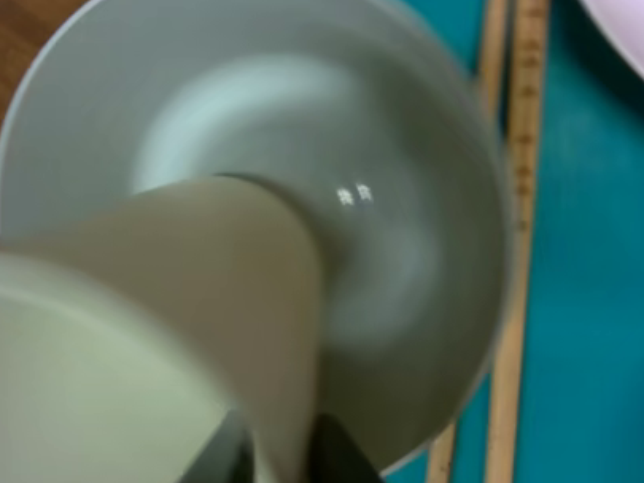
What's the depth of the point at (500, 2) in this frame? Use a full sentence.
The z-distance from the camera to the point at (500, 2) is 131mm.

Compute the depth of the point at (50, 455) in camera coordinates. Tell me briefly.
From the lens, the point at (50, 455) is about 103mm away.

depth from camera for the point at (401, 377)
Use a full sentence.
The picture puts the point at (401, 377) at a depth of 152mm.

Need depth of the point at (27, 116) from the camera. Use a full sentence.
Along the camera's viewing axis, the point at (27, 116) is 119mm out.

